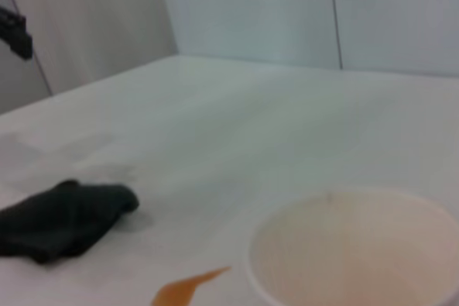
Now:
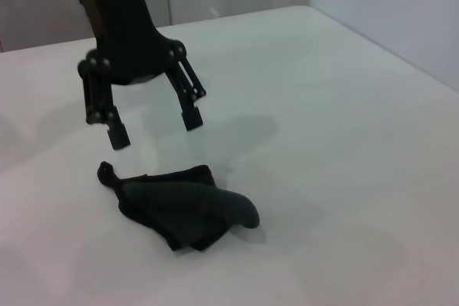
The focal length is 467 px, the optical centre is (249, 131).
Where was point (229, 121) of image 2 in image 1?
[105, 148]
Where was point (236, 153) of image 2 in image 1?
[115, 169]
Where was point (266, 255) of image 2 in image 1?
[156, 235]
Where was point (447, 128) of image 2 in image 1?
[322, 92]
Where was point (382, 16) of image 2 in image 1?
[241, 32]
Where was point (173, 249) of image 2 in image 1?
[41, 263]
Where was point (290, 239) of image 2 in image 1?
[182, 214]
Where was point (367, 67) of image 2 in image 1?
[240, 76]
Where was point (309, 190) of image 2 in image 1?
[198, 172]
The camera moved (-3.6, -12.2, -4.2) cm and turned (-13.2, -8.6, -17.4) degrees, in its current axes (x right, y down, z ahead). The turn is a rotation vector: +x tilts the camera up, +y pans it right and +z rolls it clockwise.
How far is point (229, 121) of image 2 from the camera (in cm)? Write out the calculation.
In image 1: (105, 148)
Lens distortion: small
With the camera's turn undone = (105, 148) rotated by (13.2, 8.6, 17.4) degrees = (193, 8)
Shift in y = 8 - 121 = -113 px
Pixels from centre = 8 - 131 = -123 px
Depth = (focal length × move down - pixels from centre × move ahead) / shift = (467 × (-12.2) - (-123) × (-4.2)) / (-113) = (-5697.4 - 516.6) / (-113) = -6214 / (-113) = 55.0 cm
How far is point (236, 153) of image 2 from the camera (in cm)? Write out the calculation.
In image 1: (115, 169)
Lens distortion: small
With the camera's turn undone = (115, 169) rotated by (13.2, 8.6, 17.4) degrees = (197, 32)
Shift in y = 32 - 153 = -121 px
Pixels from centre = 32 - 131 = -99 px
Depth = (focal length × move down - pixels from centre × move ahead) / shift = (467 × (-12.2) - (-99) × (-4.2)) / (-121) = (-5697.4 - 415.8) / (-121) = -6113.2 / (-121) = 50.5 cm
